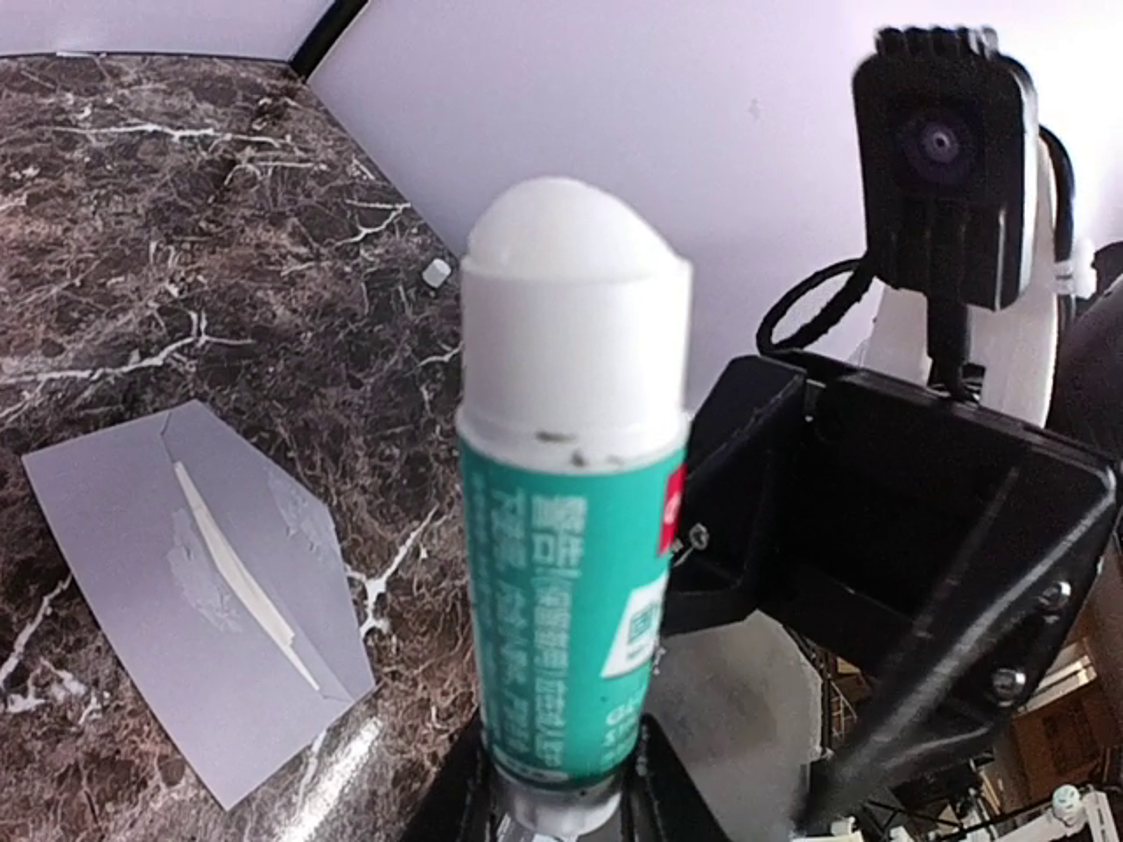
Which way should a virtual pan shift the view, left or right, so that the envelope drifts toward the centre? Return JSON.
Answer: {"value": "left"}
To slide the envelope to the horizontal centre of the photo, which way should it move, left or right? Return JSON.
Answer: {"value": "right"}
